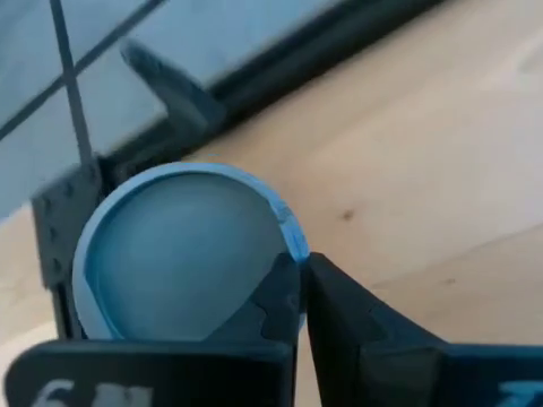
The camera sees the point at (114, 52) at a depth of 154.8 centimetres.
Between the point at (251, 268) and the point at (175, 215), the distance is 3.1 centimetres.
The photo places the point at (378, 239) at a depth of 15.6 centimetres.
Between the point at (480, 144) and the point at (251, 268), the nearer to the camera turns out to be the point at (251, 268).
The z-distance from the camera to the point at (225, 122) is 18.8 centimetres.
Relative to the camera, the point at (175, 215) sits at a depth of 11.9 centimetres.
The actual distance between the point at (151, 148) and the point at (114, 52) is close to 160.3 centimetres.
